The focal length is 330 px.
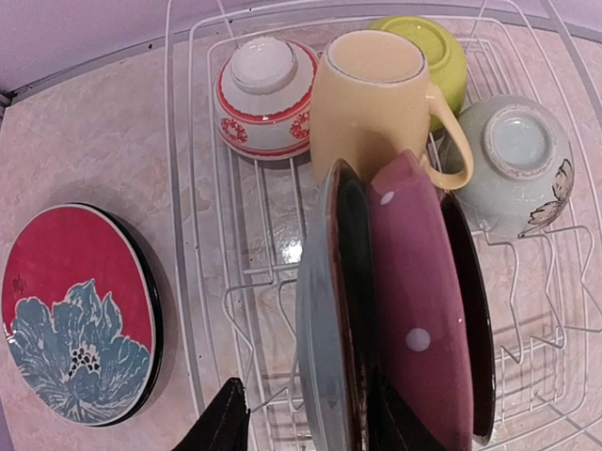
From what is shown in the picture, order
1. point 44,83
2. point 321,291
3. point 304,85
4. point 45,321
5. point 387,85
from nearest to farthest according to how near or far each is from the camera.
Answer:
point 321,291, point 387,85, point 304,85, point 45,321, point 44,83

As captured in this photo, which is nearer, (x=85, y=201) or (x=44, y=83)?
(x=85, y=201)

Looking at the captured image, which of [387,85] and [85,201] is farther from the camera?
[85,201]

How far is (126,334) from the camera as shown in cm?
25.4

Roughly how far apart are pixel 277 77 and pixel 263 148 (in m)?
0.057

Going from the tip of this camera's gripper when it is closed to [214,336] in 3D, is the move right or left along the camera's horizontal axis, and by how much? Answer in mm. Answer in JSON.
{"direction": "left", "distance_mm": 77}

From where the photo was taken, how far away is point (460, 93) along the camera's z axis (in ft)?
0.750

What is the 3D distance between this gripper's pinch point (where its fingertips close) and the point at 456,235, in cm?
9.6

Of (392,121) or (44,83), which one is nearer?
(392,121)

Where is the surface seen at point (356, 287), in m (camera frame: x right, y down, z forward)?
(0.015, 0.017, 0.089)

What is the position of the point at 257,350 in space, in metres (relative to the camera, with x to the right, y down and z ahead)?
(-0.038, 0.106, 0.267)

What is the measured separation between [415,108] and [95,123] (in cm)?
33.4

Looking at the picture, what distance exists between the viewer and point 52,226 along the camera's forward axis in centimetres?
26.6

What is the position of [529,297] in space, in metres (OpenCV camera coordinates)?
(0.213, 0.067, 0.257)

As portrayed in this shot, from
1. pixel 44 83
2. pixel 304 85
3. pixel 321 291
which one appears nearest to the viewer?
pixel 321 291

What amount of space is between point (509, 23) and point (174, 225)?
44.7 centimetres

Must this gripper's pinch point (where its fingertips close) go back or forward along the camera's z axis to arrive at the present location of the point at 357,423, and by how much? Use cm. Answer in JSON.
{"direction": "back", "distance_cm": 2.1}

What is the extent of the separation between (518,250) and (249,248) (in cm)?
24.6

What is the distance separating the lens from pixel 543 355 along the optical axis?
0.247 meters

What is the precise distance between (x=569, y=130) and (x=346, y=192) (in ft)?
1.127

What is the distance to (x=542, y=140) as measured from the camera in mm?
176

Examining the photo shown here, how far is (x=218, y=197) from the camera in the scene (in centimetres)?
28.6

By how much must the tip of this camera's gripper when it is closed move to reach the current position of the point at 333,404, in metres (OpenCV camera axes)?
(0.007, -0.005, -0.017)

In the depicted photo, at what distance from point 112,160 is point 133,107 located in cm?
6.2

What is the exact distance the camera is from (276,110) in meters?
0.227

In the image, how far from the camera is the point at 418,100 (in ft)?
0.528

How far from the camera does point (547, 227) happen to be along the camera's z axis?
0.264 metres
